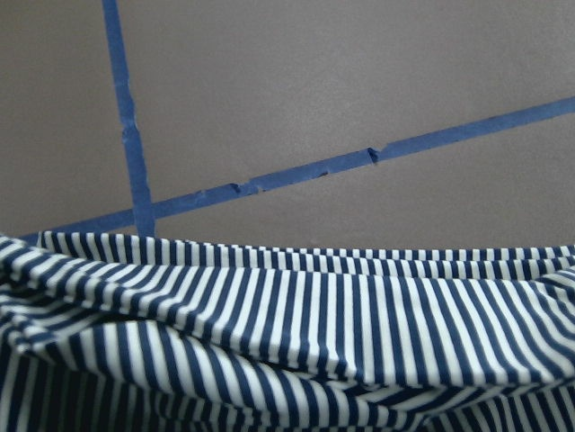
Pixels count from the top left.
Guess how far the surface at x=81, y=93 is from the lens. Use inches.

9.9 inches

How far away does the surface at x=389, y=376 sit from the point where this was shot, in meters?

0.144 meters

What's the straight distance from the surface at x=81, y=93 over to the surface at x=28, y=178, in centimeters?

6.2 centimeters

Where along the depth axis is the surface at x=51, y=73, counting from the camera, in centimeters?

25.9 centimeters

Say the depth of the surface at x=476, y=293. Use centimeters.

17.7 centimeters

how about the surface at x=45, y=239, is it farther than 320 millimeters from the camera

no

